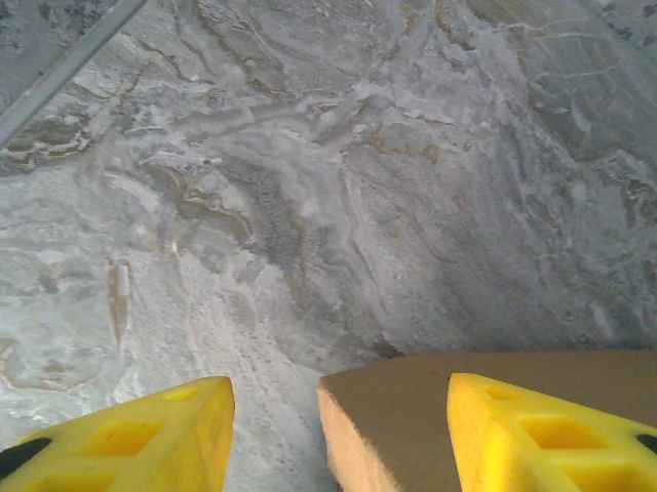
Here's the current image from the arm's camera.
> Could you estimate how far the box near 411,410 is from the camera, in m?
About 0.197 m from the camera.
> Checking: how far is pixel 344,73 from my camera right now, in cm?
31.4 cm from the camera.
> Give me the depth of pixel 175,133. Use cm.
Maybe 27.8 cm.
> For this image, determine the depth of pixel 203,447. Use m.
0.075 m, roughly.
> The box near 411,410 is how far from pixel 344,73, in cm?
It's about 24.8 cm.
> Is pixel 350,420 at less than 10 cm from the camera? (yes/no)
no
